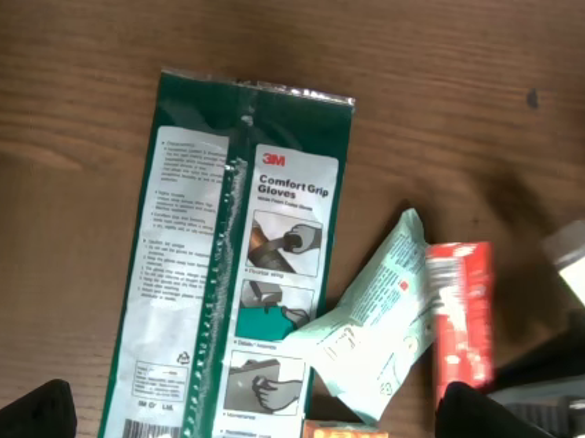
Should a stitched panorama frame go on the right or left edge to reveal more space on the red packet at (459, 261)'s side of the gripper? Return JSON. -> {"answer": "right"}
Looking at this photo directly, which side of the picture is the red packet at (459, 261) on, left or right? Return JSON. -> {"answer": "right"}
